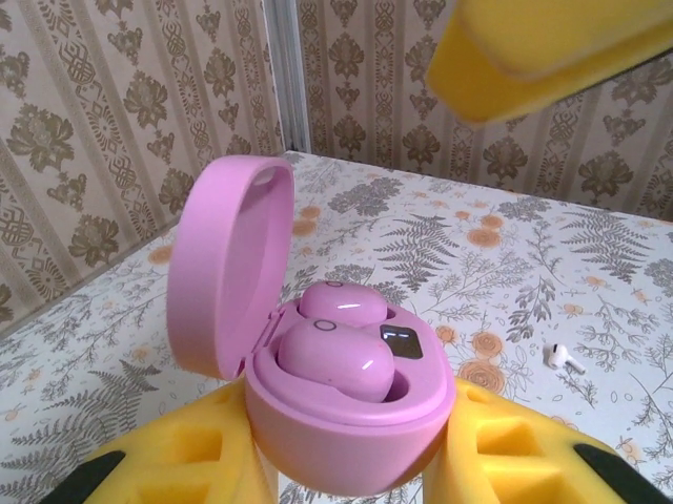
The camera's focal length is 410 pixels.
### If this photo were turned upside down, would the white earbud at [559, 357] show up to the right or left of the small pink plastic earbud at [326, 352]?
left

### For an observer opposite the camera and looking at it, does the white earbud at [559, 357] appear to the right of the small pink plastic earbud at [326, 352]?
no

